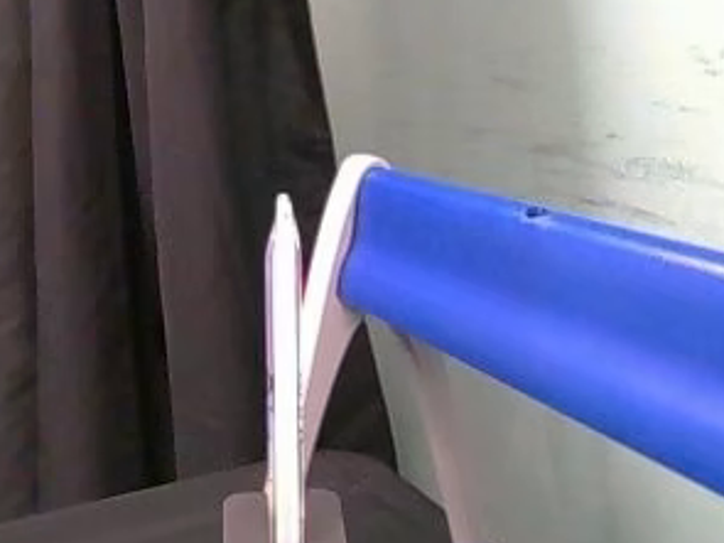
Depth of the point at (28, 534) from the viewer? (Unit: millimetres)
673 mm
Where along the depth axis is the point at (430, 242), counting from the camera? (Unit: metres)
0.441 m
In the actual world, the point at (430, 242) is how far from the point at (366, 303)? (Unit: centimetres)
5.9 cm
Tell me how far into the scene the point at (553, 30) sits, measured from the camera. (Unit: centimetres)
92.6 cm
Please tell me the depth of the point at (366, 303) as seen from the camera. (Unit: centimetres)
48.4 cm
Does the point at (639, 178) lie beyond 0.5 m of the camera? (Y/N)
Y
